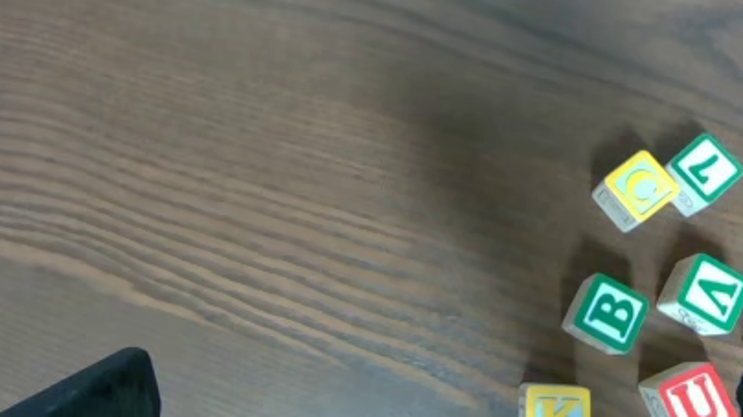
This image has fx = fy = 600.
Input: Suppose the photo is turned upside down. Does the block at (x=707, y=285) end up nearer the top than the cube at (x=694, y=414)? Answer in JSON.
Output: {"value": "no"}
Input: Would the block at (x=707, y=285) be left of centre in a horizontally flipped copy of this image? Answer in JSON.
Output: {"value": "yes"}
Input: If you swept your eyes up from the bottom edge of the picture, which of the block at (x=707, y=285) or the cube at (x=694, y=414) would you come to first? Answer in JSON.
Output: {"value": "the cube"}
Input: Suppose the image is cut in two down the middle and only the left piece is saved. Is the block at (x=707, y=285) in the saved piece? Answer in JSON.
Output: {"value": "no"}
